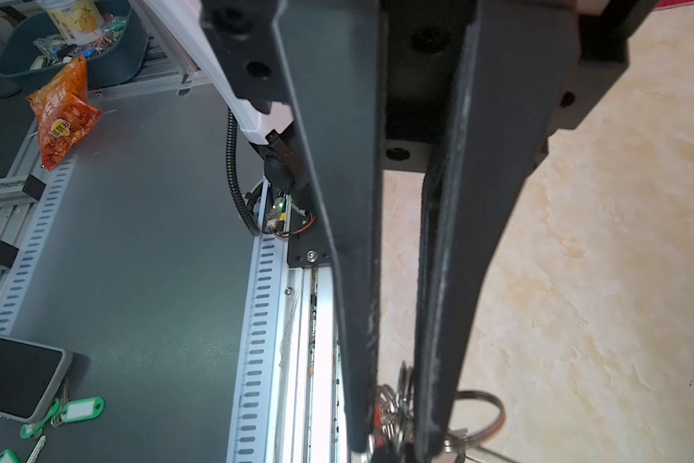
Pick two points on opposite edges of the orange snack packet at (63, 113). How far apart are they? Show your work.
Physical size ≈ 9.4 cm
Edges: (37, 119), (93, 107)
Size in the image = √((93 − 37)² + (119 − 107)²) = 57 px
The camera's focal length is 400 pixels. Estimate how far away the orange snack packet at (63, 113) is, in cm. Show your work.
Distance from the camera = focal length × physical size ÷ size in the image = 400 × 9.4 ÷ 57 = 66.0 cm
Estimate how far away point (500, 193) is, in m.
0.074
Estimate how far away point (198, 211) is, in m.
0.581
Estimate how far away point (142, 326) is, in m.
0.509
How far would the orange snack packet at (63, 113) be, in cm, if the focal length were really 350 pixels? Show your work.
Distance from the camera = focal length × physical size ÷ size in the image = 350 × 9.4 ÷ 57 = 57.7 cm
